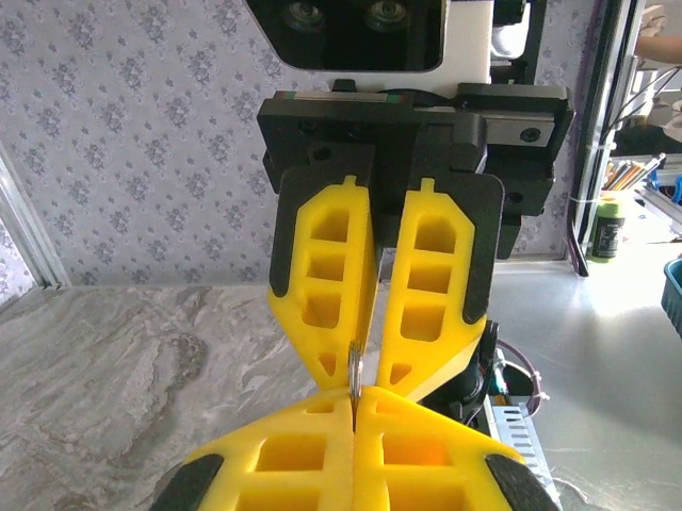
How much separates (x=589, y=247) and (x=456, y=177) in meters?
0.71

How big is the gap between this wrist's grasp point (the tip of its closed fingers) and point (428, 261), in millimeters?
43

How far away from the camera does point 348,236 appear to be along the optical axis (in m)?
0.12

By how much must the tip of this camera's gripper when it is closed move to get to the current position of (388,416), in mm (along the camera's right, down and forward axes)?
(6, -6, -17)

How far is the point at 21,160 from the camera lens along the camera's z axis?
75.4 cm

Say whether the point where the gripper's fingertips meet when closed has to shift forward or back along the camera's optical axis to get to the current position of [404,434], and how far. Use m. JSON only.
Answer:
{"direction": "back", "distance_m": 0.022}

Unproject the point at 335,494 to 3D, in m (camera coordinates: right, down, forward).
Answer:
(-0.001, 0.032, 0.055)

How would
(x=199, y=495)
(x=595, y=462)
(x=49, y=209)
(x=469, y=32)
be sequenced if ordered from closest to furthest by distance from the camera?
1. (x=199, y=495)
2. (x=469, y=32)
3. (x=595, y=462)
4. (x=49, y=209)

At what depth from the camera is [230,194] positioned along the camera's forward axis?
0.76 metres

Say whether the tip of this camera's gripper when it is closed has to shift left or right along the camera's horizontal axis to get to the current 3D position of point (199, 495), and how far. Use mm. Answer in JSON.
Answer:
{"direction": "left", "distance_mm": 21}

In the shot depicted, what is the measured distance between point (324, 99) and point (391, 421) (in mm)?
101

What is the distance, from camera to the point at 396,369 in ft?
0.35

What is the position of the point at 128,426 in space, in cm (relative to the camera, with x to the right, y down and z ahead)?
(-26.4, 20.6, 50.1)

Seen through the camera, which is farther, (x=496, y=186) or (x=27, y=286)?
(x=27, y=286)

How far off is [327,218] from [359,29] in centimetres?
5.0

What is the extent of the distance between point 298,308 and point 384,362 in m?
0.03

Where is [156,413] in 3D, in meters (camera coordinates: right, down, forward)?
(-0.236, 0.195, 0.514)

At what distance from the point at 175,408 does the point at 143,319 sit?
22.1 cm

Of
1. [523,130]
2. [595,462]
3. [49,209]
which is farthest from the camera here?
[49,209]

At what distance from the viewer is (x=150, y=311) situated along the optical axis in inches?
27.71

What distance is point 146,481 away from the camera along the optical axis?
437 millimetres

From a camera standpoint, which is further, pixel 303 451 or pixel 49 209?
pixel 49 209

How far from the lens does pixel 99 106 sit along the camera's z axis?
2.283 ft

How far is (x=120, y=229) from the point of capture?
813 mm

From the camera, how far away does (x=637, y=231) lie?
2.630ft

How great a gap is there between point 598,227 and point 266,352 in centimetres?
57.3
